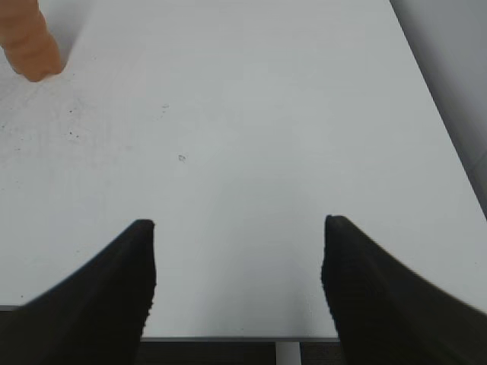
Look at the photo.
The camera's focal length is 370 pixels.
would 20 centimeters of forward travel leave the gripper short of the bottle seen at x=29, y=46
yep

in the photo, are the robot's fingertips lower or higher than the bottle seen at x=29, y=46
lower

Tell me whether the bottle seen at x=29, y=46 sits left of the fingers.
yep

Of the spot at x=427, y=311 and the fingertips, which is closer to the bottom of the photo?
the spot at x=427, y=311

